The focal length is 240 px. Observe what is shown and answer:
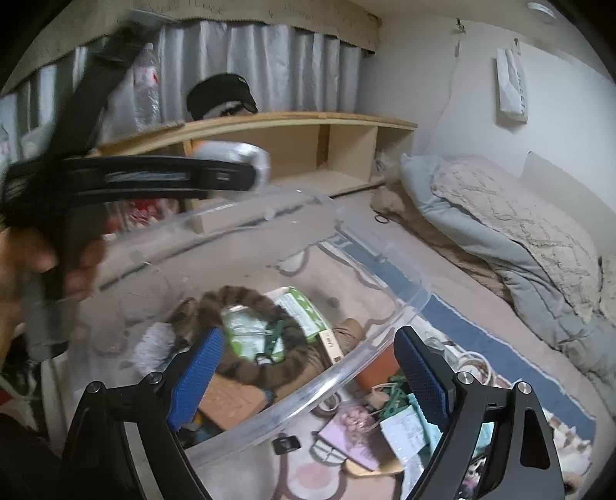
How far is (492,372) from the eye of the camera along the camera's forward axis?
0.980 feet

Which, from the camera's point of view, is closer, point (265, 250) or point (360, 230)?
point (360, 230)

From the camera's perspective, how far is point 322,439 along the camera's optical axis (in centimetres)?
24.8

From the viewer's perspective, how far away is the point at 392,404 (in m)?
0.246

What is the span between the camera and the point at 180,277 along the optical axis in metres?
0.406

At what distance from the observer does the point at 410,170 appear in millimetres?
613

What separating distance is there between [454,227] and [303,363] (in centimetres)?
54.8

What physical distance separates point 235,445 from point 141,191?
0.152 meters

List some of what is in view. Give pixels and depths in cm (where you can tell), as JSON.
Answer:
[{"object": "small white box", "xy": [331, 342], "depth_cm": 29.4}, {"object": "grey quilt", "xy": [501, 215], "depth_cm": 50.0}, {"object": "green packet", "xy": [300, 308], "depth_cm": 38.2}, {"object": "brown striped furry ring", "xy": [246, 300]}, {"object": "pink card", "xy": [350, 431], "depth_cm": 24.9}, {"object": "teal packet", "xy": [404, 427], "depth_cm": 22.3}]

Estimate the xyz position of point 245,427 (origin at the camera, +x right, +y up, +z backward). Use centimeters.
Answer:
(-4.2, -10.5, -12.3)

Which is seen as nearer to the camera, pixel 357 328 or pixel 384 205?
pixel 357 328

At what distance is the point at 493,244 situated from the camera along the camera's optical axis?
491 mm

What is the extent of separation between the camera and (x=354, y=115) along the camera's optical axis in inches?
26.63

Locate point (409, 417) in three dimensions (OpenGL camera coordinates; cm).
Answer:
(12.7, -19.6, -23.9)

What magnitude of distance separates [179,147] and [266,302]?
40.6cm

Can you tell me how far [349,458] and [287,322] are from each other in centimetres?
20.8

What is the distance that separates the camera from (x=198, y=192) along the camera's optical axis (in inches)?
4.10

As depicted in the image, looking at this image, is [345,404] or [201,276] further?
[201,276]
